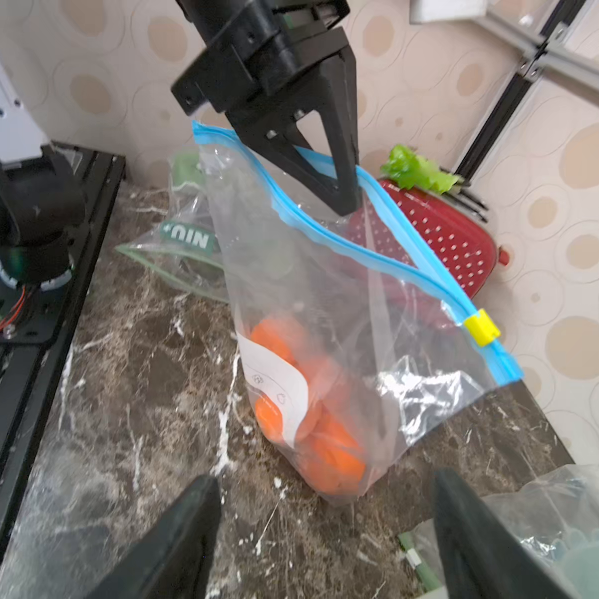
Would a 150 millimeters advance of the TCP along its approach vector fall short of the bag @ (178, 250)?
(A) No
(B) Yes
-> B
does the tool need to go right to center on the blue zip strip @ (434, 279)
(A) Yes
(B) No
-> A
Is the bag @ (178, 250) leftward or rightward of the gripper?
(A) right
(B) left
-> B
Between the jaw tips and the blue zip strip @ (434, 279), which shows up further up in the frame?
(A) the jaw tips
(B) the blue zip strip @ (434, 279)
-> B
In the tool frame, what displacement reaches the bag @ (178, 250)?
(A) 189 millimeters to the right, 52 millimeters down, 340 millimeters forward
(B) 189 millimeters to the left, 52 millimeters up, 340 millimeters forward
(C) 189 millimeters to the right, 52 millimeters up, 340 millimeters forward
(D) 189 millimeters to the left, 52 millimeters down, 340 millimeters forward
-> D
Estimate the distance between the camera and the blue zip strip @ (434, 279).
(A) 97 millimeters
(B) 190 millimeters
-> B
